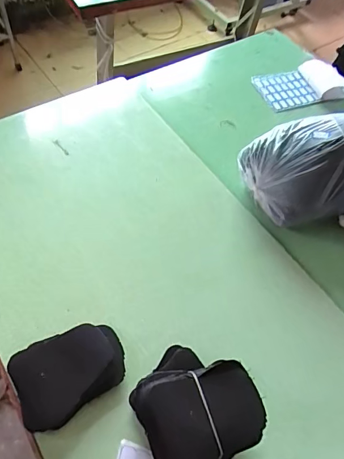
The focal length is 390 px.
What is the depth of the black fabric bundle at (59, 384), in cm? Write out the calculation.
Opposite edges: (17, 397), (124, 355)
Physical size ≈ 17.0 cm
Apparent size = √((124 − 17)² + (397 − 355)²) = 115 px
Depth = focal length × physical size ÷ apparent size = 390 × 17.0 ÷ 115 = 57.7 cm
